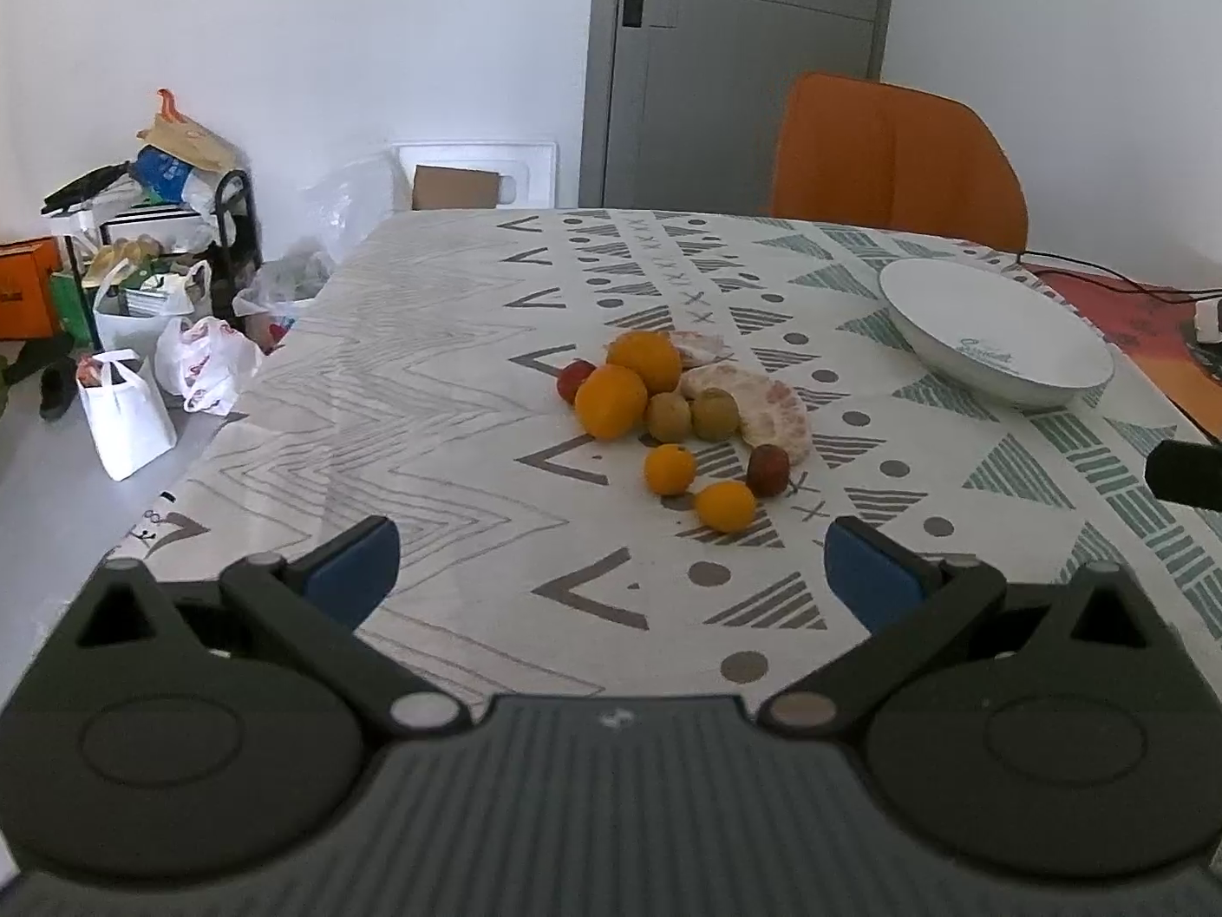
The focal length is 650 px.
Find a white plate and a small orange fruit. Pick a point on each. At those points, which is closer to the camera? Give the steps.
White plate: at (976, 324), depth: about 48.8 cm
Small orange fruit: at (610, 402), depth: about 32.7 cm
Depths: 32.7 < 48.8
Answer: small orange fruit
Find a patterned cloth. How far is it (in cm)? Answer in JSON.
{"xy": [407, 402], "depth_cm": 35.0}
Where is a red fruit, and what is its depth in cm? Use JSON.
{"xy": [580, 370], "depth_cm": 36.1}
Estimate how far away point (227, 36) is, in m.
1.45
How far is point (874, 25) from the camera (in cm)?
166.7
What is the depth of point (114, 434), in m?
1.13
